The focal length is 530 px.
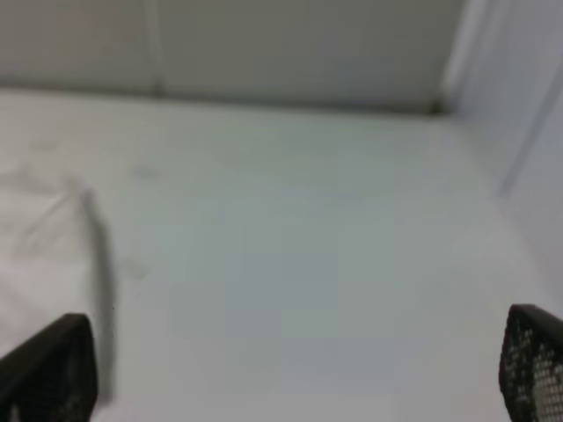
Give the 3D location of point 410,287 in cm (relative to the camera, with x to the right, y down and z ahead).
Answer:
(13.3, 7.9, 56.5)

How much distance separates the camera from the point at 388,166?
0.745m

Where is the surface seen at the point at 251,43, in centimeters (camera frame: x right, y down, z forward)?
(-4.5, -23.3, 74.6)

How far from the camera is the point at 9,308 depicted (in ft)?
1.586

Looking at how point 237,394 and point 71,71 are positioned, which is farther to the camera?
point 71,71

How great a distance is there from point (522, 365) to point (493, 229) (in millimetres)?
588

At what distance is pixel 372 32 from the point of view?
2.432 ft

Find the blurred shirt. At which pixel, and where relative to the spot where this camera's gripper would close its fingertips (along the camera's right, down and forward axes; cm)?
(44, 238), offset (-25.0, -0.2, 43.9)

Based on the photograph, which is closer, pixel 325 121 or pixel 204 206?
pixel 204 206

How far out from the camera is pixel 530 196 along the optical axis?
0.602 meters

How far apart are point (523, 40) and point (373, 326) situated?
14.24 inches

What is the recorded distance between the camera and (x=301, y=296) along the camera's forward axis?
537mm

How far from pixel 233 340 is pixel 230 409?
0.068 m

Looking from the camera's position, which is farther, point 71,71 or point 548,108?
point 71,71

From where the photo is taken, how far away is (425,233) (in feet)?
2.104

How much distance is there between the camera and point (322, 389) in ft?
1.493

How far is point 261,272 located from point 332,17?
0.376m

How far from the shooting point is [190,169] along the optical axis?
2.246ft
